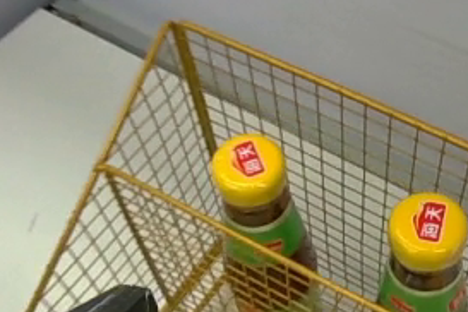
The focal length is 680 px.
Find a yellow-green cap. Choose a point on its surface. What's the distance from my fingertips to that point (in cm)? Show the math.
Where the fingertips would meet: pixel (330, 301), depth: about 14.9 cm
Yellow-green cap: pixel (429, 227), depth: about 27.7 cm
Forward = object depth - fingertip depth = 27.7 - 14.9 = 12.8 cm
Right of the fingertips: about 4.1 cm
Down from the fingertips: about -1.2 cm
Straight-line distance = sqrt(forward^2 + right^2 + down^2) = sqrt(12.8^2 + 4.1^2 + (-1.2)^2) = 13.5 cm
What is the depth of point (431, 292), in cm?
29.6
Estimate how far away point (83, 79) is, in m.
0.645
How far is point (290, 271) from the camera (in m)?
0.332
